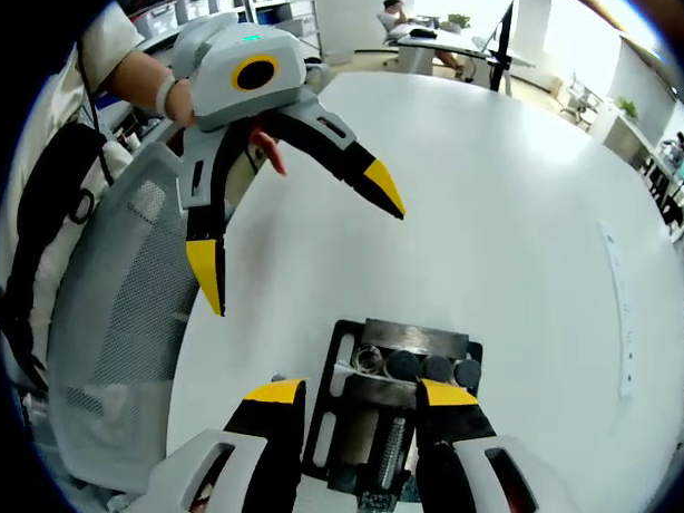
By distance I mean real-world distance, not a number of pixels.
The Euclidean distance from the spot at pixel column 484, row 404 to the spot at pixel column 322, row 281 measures 19.9 centimetres.
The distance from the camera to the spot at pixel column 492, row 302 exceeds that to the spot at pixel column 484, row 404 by 4.4 centimetres.
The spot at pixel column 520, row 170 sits 28.5 centimetres from the camera.
